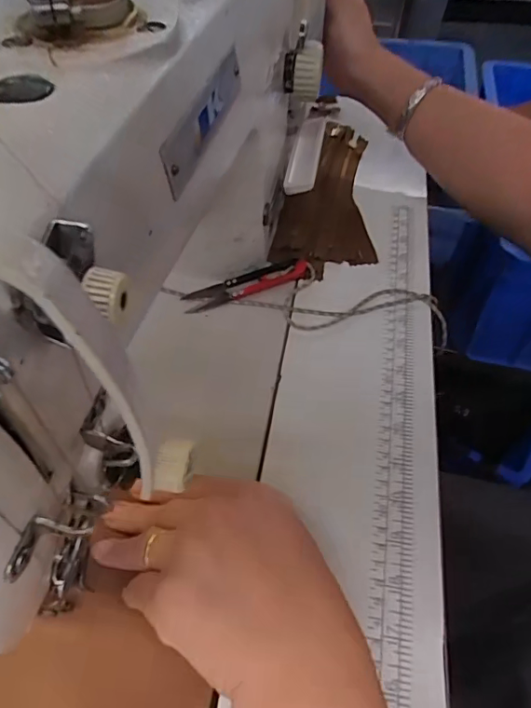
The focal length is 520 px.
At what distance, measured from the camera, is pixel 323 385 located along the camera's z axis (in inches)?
14.78

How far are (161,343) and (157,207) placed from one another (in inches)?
7.63

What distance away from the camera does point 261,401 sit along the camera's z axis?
366mm

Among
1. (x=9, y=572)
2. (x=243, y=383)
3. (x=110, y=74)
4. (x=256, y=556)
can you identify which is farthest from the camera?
(x=243, y=383)

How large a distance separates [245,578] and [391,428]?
0.538 ft

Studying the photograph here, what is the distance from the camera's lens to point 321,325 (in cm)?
40.3

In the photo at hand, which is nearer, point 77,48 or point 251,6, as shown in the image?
point 77,48

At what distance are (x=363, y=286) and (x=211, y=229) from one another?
0.136 meters

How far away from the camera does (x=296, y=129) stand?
48.2 cm

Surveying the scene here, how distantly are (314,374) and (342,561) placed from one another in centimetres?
13.3

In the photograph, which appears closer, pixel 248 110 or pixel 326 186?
pixel 248 110

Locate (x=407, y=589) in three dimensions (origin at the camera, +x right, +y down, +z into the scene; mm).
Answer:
(78, 130, 287)

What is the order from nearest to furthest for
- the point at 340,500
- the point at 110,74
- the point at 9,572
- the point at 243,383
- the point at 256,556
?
the point at 9,572, the point at 110,74, the point at 256,556, the point at 340,500, the point at 243,383

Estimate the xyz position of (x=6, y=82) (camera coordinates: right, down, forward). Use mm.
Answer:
(-87, -92, 176)

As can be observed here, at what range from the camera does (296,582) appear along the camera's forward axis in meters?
0.229

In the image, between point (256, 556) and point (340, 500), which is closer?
point (256, 556)

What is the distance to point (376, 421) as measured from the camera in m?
0.354

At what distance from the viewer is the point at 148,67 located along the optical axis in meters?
0.194

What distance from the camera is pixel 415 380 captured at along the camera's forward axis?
1.226 feet

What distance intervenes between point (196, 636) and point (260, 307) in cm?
25.7

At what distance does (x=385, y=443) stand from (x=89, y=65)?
0.874 ft

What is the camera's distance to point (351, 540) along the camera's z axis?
30.4 cm

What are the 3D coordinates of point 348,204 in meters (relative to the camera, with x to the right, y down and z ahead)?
(0.081, -0.145, 0.503)
